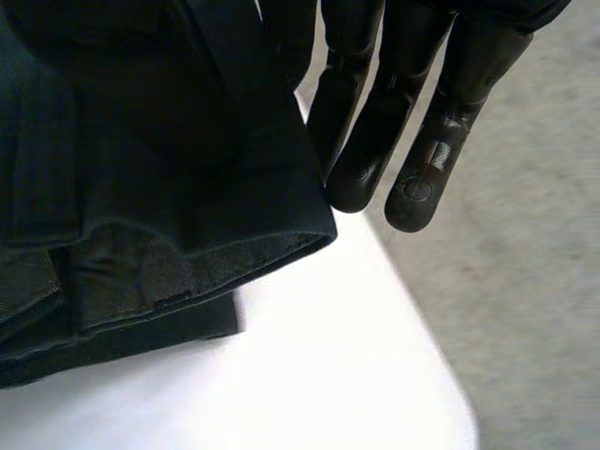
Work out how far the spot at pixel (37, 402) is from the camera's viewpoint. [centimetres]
About 16.8 cm.
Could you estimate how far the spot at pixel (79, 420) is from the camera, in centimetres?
About 17.6 cm.
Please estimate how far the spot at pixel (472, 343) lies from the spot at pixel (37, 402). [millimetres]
About 622 mm.
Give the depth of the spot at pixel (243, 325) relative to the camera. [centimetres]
About 28.6 cm.
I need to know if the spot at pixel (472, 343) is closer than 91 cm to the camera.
Yes.
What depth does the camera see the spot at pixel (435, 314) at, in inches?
About 25.1 in.
